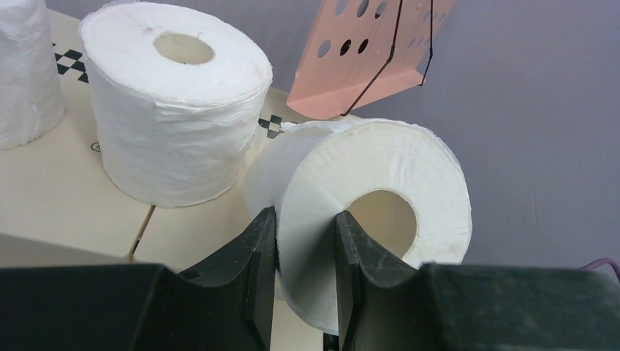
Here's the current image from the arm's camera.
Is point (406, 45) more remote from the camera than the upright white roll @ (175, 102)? yes
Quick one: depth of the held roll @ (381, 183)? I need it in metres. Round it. 0.14 metres
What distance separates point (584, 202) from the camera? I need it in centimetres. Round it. 58 centimetres
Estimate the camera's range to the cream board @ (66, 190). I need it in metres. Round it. 0.22 metres
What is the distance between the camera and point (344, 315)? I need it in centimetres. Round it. 9 centimetres
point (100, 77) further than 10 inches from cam no
